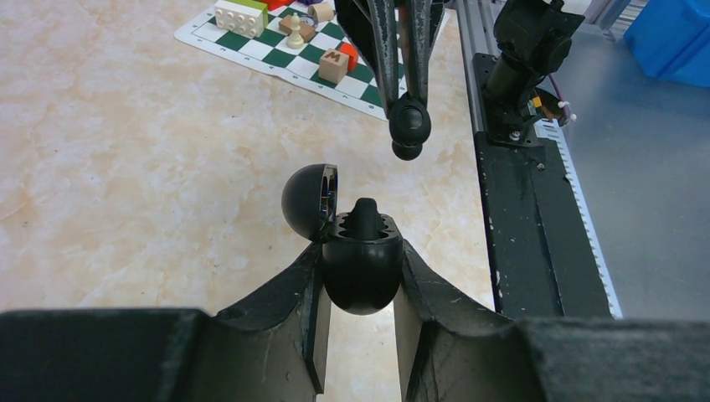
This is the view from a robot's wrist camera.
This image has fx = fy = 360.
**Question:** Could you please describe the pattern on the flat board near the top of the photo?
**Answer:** It has a checkered pattern of green and white squares with a white border.

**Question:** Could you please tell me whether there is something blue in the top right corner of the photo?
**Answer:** Yes, part of a bright blue container-like object is visible there.

**Question:** Of the black charging case at (362, 270) and point (128, 159), which is a longer way from the camera? Answer in JSON.
**Answer:** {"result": "point (128, 159)"}

**Question:** If you measured straight from the black charging case at (362, 270) to point (531, 41) with a ruler, what would you get? In centimetres, please. Answer in JSON.
**Answer:** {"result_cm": 42.3}

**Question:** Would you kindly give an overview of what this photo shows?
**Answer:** A dark gripper reaches in from the bottom of the view and holds a small, glossy black object with an open rounded lid above a cream, marble-look surface. Another dark robotic gripper hangs down from the top, near a board with small blocks and game pieces on it. On the right there is a black rail with mechanical parts, a grey floor and part of a blue container.

